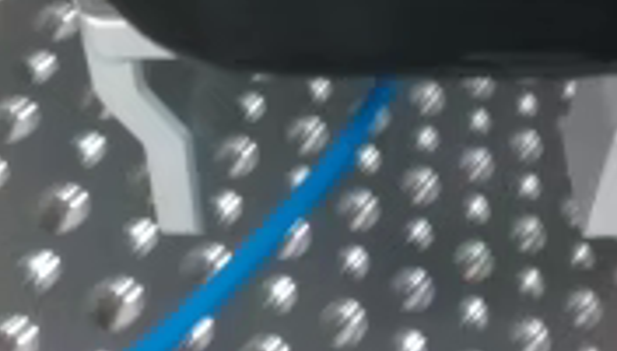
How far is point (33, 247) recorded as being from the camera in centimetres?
17.9

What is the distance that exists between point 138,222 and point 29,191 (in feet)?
0.065

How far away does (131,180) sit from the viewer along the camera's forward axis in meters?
0.197

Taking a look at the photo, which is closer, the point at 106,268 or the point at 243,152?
the point at 106,268

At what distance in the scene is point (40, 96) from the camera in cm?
19.9

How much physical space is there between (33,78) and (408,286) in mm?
83

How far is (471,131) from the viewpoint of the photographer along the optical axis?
0.251 metres

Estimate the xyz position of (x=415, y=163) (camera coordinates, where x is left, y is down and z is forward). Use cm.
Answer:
(-2.4, -0.3, 23.5)

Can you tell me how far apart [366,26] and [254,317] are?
4.40 inches

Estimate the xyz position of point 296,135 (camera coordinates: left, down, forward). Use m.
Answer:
(0.003, -0.009, 0.224)

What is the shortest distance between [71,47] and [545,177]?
0.378 ft

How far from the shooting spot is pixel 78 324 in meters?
0.175

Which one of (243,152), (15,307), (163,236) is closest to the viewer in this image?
(15,307)

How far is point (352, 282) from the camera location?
207 millimetres

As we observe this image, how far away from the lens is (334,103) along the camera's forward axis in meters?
0.235

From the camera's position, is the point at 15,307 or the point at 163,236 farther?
the point at 163,236

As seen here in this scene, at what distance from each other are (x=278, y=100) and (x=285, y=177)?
0.021 m

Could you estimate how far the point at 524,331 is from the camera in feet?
0.723

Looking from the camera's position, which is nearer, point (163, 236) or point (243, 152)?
point (163, 236)

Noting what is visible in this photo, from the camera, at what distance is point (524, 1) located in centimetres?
8.5

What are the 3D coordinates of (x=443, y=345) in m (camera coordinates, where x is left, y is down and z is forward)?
(-0.026, 0.033, 0.208)

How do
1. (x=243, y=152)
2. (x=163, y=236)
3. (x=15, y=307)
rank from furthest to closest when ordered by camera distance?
(x=243, y=152), (x=163, y=236), (x=15, y=307)

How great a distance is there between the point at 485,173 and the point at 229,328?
0.273ft
